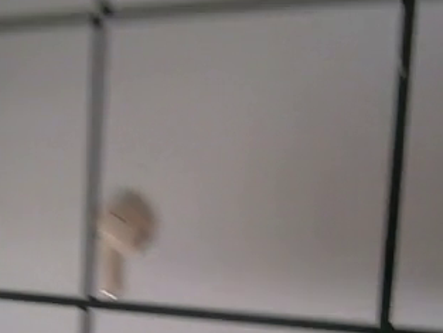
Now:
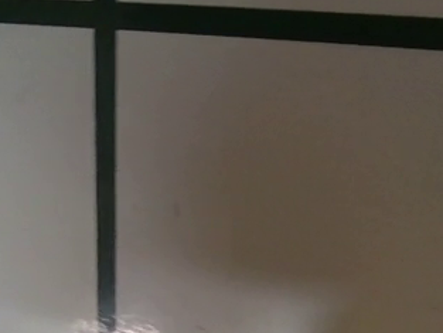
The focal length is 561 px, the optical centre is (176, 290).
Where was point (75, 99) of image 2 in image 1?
[85, 55]
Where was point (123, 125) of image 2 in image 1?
[107, 63]
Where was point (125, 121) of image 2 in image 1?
[108, 61]
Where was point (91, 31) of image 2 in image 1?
[94, 23]
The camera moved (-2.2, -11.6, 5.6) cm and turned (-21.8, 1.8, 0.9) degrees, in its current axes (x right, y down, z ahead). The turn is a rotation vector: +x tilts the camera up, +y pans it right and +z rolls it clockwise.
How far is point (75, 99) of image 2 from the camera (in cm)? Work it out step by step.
Match in image 1: (85, 55)
Lens distortion: small
Corrected for the turn = (85, 55) rotated by (21.8, -1.8, -0.9) degrees = (30, -263)
Disparity in y = -263 − 99 = -362 px
Pixels from centre = -263 − 290 = -553 px
Depth = (focal length × move down − pixels from centre × move ahead) ÷ disparity = (561 × (-11.6) − (-553) × 5.6) ÷ (-362) = (-6507.6 − (-3096.8)) ÷ (-362) = -3410.8 ÷ (-362) = 9.4 cm
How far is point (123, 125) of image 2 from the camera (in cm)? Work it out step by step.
Match in image 1: (107, 63)
Lens distortion: small
Corrected for the turn = (107, 63) rotated by (21.8, -1.8, -0.9) degrees = (60, -249)
Disparity in y = -249 − 125 = -374 px
Pixels from centre = -249 − 290 = -539 px
Depth = (focal length × move down − pixels from centre × move ahead) ÷ disparity = (561 × (-11.6) − (-539) × 5.6) ÷ (-374) = (-6507.6 − (-3018.4)) ÷ (-374) = -3489.2 ÷ (-374) = 9.3 cm
